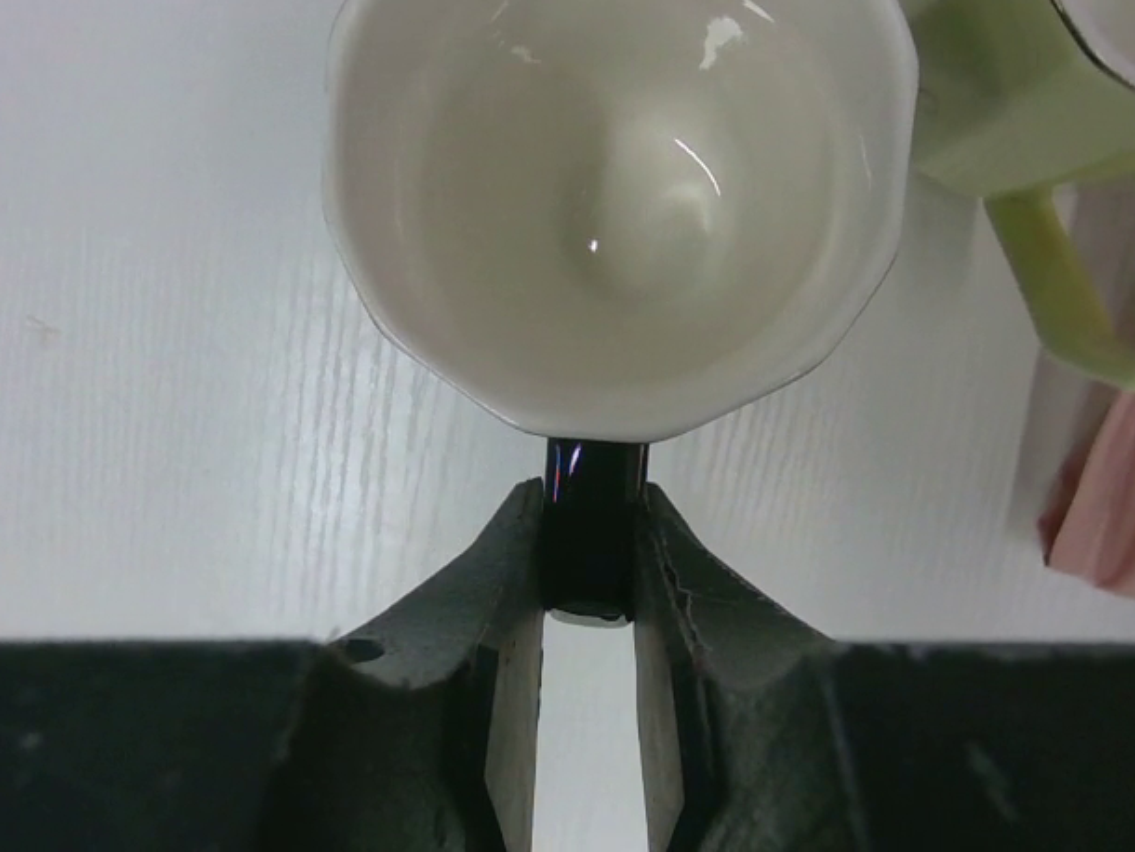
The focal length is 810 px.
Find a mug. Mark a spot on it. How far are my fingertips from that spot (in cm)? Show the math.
Where the fingertips would meet: pixel (588, 499), depth ~ 15.0 cm
Mug: pixel (626, 121), depth ~ 12.7 cm
Forward = object depth - fingertip depth = 12.7 - 15.0 = -2.3 cm
Right of the fingertips ~ 0.6 cm
Down from the fingertips ~ -6.2 cm
Distance = sqrt(forward**2 + right**2 + down**2) = sqrt((-2.3)**2 + 0.6**2 + (-6.2)**2) = 6.6 cm
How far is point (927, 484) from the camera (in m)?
0.229
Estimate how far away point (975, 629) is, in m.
0.234
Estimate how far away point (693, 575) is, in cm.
9.7
